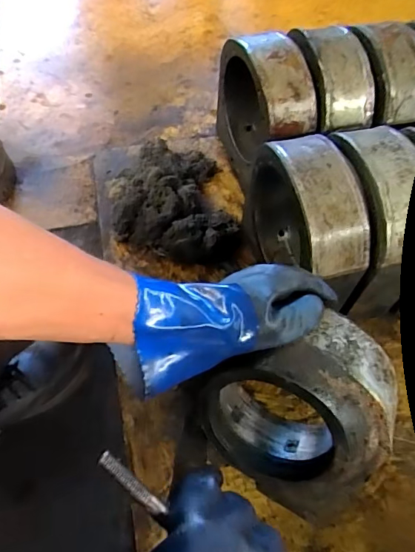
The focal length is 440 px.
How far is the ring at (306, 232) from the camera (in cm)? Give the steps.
Endpoints: (338, 150), (339, 309)
Real span ~ 22.1 cm
Span in pixels = sqrt((339 - 338)**2 + (309 - 150)**2) = 159 px
Depth = focal length * real span / span in pixels = 440 * 22.1 / 159 = 61.2 cm
